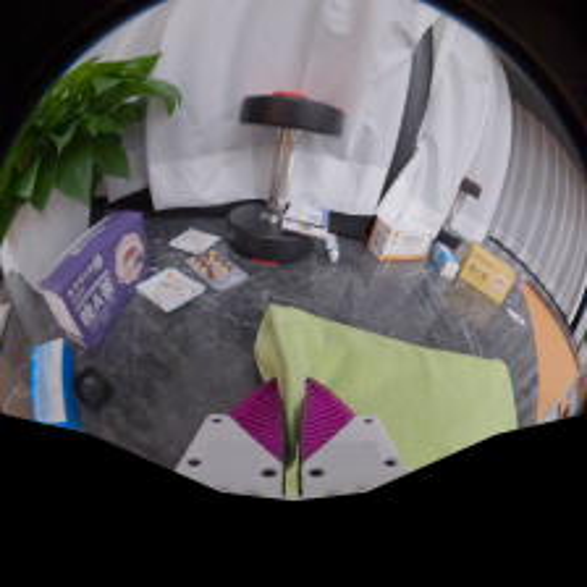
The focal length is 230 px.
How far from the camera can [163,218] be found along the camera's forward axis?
440mm

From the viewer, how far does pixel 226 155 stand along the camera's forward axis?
0.365m

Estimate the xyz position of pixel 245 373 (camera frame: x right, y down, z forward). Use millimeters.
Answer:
(-49, 81, 217)

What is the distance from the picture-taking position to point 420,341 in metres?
0.292

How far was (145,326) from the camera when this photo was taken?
23.0 centimetres

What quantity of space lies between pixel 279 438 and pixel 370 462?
0.041 metres

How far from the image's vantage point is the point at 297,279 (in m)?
0.351

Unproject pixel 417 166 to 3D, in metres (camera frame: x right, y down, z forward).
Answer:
(0.279, -0.284, 0.401)

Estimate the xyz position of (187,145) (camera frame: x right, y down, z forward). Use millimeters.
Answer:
(-184, -255, 303)

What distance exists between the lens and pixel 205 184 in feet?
1.254

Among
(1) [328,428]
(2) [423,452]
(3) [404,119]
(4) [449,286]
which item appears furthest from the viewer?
(4) [449,286]

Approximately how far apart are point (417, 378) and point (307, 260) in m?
0.261

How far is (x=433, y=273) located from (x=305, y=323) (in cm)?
39.6

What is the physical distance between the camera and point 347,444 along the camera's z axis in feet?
0.260

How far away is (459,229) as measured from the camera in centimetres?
79.3

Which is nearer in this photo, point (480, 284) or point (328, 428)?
point (328, 428)

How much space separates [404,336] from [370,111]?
0.398m

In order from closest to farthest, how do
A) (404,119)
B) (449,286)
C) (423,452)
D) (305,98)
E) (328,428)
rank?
(328,428) → (423,452) → (305,98) → (404,119) → (449,286)

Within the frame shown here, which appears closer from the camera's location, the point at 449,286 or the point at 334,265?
the point at 334,265

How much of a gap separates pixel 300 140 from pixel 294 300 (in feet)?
1.006

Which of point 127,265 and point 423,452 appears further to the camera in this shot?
point 127,265

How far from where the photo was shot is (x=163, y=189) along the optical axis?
0.350m

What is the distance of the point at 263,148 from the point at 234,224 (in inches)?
6.72
